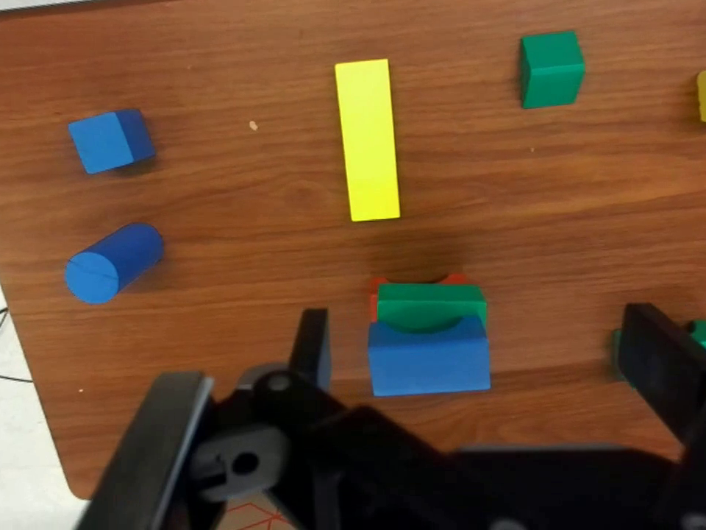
<question>To swap the green wedge at pixel (552, 70) and the blue cube at pixel (107, 140), which way should someone at the camera slide the blue cube at pixel (107, 140), right or left?</question>
<answer>right</answer>
<question>After turning this image a quarter turn counterclockwise, is the cylinder at pixel (115, 263) above or below the yellow bar at pixel (368, 139)?</question>
<answer>below</answer>
<question>If you cut the photo in half but wanted to keep the blue cube at pixel (107, 140), which half would you keep, left or right?</question>
<answer>left</answer>
<question>Working up from the photo's lower edge, would the blue block at pixel (430, 358) be met later than the cylinder at pixel (115, 263)?</question>
<answer>no</answer>
